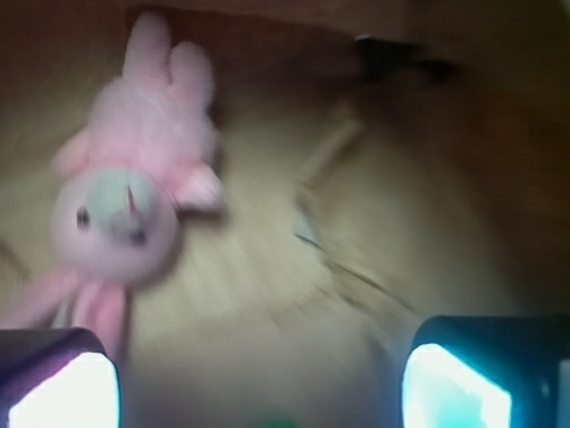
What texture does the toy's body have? The toy's body looks soft and fuzzy.
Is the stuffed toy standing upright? No, it's lying down.
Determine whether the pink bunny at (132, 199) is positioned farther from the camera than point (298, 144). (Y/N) N
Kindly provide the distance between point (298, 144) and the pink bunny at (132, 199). 2.6 inches
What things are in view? A pink plush bunny, a tan surface with torn-looking strips, a dark object at the back, and two glowing gripper fingers.
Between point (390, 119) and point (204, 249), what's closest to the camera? point (204, 249)
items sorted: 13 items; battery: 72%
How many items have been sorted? 13 items have been sorted.
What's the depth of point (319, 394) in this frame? 4.6 inches
